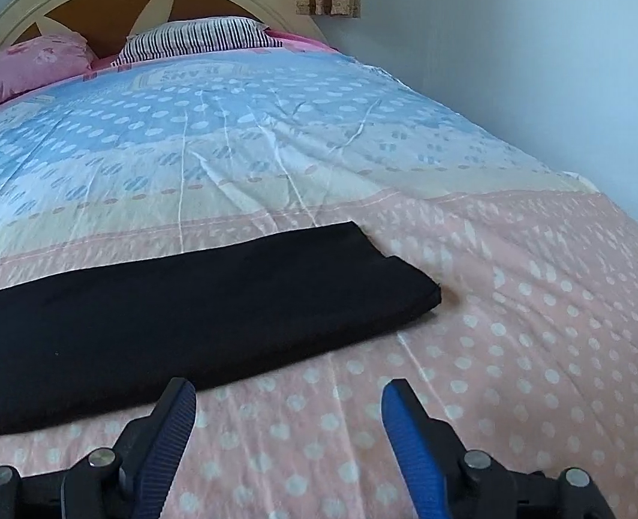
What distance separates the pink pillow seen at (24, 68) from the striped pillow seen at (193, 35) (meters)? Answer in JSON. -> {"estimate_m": 0.652}
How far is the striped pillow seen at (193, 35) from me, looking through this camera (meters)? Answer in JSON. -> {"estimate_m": 1.148}
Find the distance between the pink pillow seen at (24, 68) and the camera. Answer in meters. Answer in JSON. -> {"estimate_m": 0.875}
